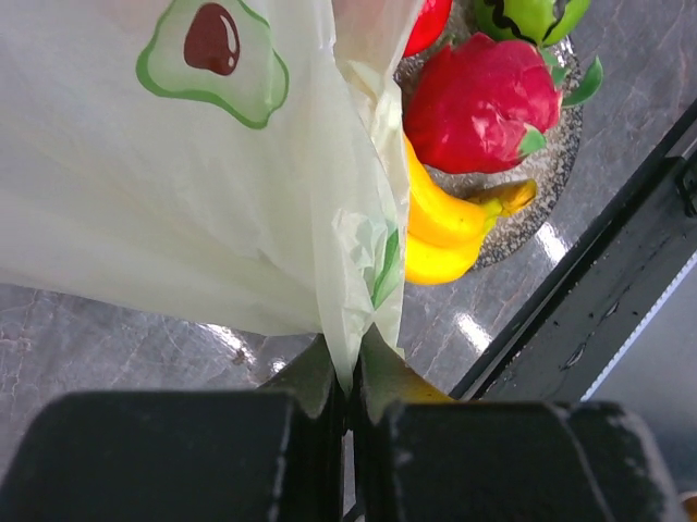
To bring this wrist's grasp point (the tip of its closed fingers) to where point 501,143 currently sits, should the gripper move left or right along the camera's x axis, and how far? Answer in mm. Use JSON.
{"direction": "right", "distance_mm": 97}

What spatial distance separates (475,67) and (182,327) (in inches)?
10.63

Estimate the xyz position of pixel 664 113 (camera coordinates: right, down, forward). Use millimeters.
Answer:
(343, -165, 467)

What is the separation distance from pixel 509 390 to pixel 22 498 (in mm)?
471

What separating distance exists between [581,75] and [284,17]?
0.41 m

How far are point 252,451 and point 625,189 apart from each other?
54.4 cm

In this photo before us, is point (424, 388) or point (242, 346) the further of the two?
point (242, 346)

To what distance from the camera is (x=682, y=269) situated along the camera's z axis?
519 millimetres

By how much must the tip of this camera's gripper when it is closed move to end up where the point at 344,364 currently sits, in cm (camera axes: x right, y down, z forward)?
(-0.1, 0.4, -5.3)

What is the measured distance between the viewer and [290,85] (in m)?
0.10

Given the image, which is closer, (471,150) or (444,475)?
(444,475)

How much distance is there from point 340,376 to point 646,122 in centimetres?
51.7

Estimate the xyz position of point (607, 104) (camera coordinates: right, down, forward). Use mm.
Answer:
(258, -161, 433)

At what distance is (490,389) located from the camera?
437mm

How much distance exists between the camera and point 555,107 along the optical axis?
287 millimetres

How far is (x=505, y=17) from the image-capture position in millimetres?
305

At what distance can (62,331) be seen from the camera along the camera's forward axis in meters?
0.28

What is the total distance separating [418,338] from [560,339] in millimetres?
178

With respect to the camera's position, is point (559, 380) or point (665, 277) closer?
point (559, 380)

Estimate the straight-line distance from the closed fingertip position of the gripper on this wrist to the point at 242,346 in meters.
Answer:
0.21

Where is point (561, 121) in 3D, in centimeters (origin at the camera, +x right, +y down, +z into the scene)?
(19.2, -13.1, 39.4)

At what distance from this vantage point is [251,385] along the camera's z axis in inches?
13.41

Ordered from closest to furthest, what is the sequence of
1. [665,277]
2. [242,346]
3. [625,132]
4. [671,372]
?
[242,346]
[625,132]
[665,277]
[671,372]

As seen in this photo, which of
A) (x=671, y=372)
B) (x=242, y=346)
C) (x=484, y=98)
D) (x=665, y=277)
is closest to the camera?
(x=484, y=98)

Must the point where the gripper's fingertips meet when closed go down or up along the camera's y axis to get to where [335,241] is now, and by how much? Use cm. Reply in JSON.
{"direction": "up", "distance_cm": 2.3}

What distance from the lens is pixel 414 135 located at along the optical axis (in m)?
0.29

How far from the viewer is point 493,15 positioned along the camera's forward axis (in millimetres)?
311
